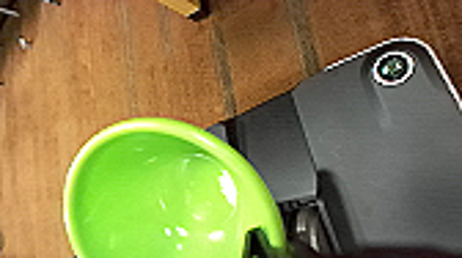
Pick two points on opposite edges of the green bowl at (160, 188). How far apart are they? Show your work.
Actual size ≈ 11.6 cm
Edge pixels: (64, 188), (265, 188)
Size in the image = 265 - 64 = 201 px
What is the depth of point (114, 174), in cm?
15.5
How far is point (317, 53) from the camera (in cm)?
76.5
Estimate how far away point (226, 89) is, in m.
0.94
